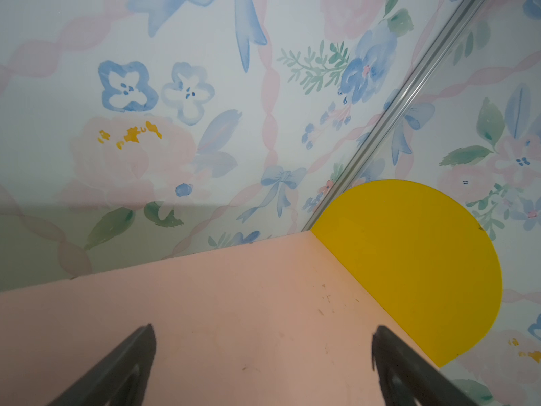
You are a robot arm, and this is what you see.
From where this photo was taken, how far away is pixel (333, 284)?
26.2 centimetres

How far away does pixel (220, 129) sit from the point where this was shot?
37.0 centimetres

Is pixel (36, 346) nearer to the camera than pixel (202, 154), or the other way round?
pixel (36, 346)

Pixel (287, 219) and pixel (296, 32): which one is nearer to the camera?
pixel (296, 32)

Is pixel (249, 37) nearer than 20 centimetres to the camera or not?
no

